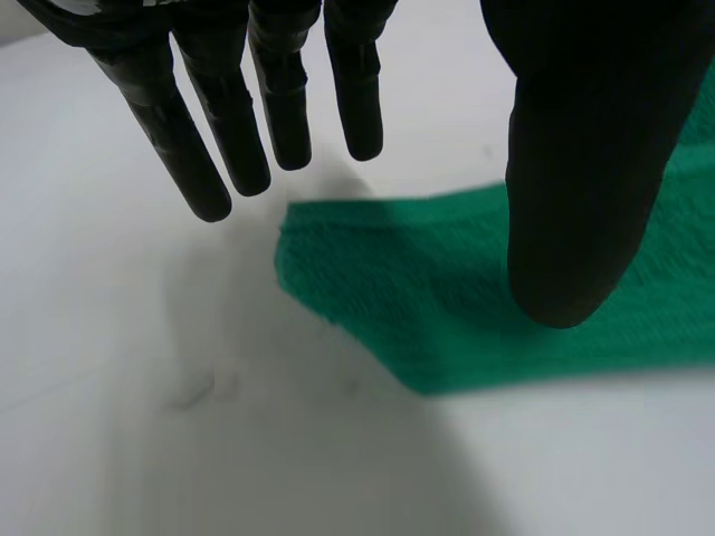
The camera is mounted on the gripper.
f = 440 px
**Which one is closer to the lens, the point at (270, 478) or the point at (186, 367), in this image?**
point at (270, 478)

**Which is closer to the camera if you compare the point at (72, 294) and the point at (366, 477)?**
point at (366, 477)

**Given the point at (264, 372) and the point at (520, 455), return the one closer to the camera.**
point at (520, 455)

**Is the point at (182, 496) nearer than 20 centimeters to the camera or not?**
Yep.

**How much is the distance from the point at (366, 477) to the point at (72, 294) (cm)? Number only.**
15.8

